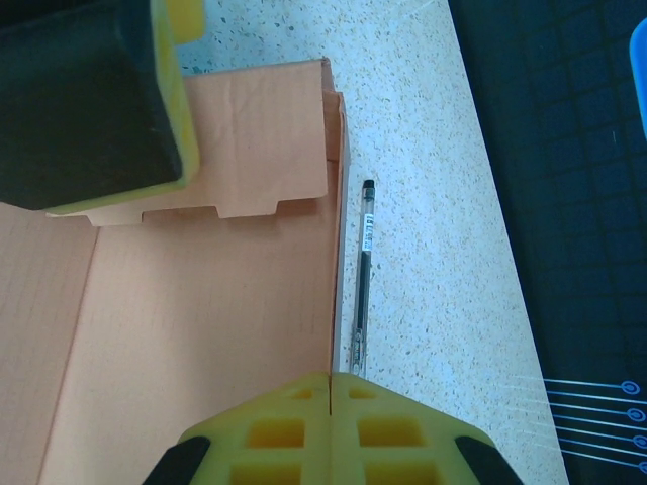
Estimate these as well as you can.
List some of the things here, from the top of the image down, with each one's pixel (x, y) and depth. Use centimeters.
1. black mat: [551, 81], 41.5 cm
2. cardboard box: [124, 328], 13.7 cm
3. black pen: [358, 357], 25.2 cm

